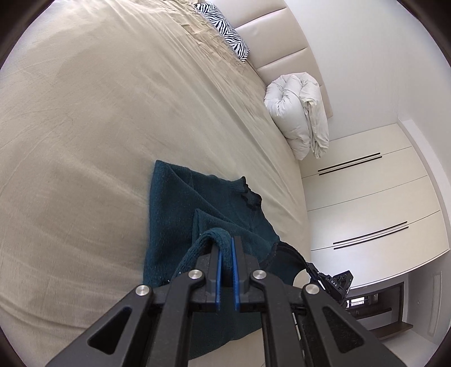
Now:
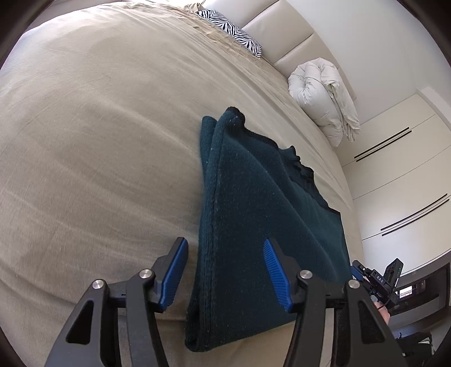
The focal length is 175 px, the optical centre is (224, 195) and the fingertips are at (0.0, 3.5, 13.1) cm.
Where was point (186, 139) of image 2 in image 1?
[137, 187]
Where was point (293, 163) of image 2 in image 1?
[240, 194]
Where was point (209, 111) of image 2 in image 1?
[164, 148]
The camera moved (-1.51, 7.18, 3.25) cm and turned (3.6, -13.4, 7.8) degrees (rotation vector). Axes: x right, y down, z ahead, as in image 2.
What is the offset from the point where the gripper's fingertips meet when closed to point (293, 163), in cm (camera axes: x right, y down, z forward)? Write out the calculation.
Same point in image 1: (240, 194)
Lens distortion: too large to triangulate
Depth by eye ~ 32.0 cm
Right of the camera ~ 13.5 cm
Down from the camera ~ -6.4 cm
Offset = (right, down, depth) - fingertips = (13.5, -6.4, 32.0) - (0.0, 3.5, 13.1) = (13.5, -9.9, 18.9) cm
Between the fingers? no
